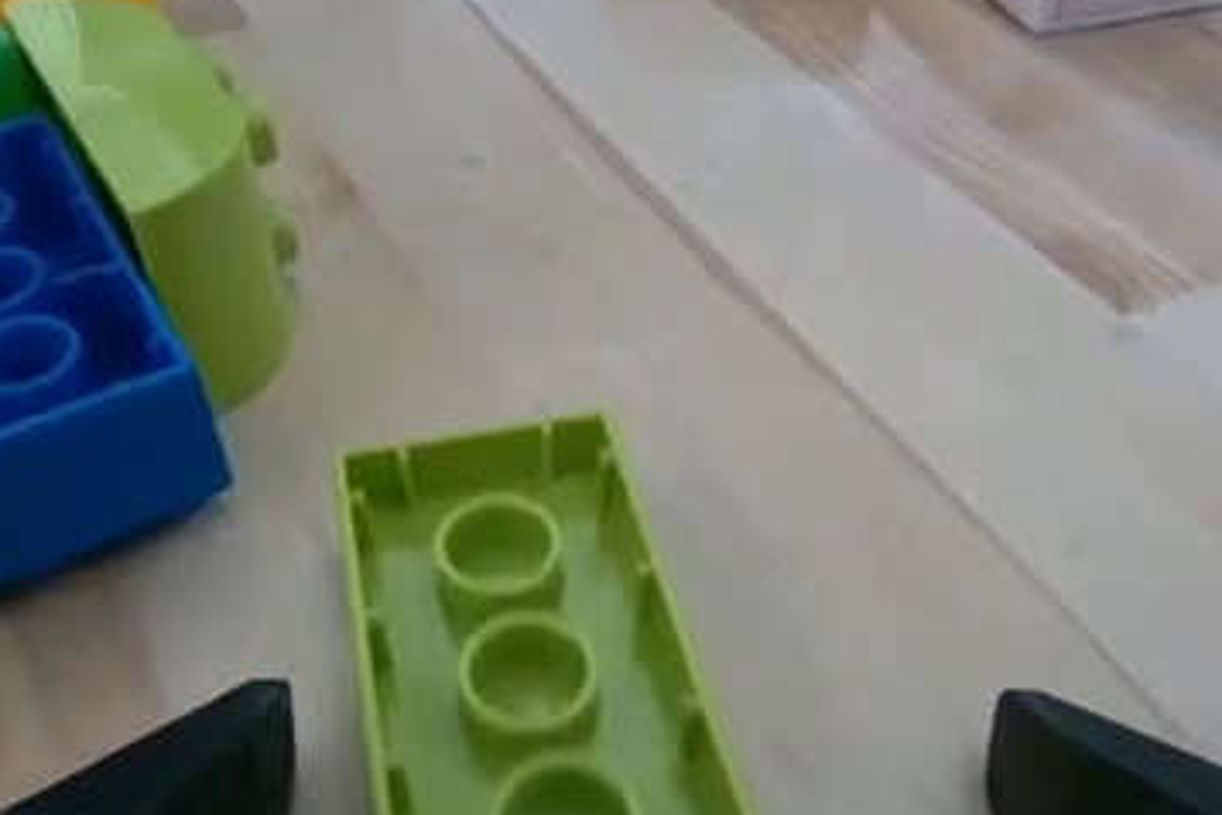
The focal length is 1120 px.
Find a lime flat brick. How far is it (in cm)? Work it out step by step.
Location: (556, 734)
Opposite edges: (371, 769), (709, 713)
Apparent span = √((709 - 371)² + (769 - 713)²) = 343 px
Actual span ≈ 3.1 cm
Depth = focal length · actual span / apparent span = 1120 · 3.1 / 343 = 10.1 cm
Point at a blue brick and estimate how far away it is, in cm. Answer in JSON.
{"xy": [8, 340], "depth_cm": 11.6}
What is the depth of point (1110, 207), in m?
0.172
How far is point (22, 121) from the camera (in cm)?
13.8
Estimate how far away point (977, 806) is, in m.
0.106
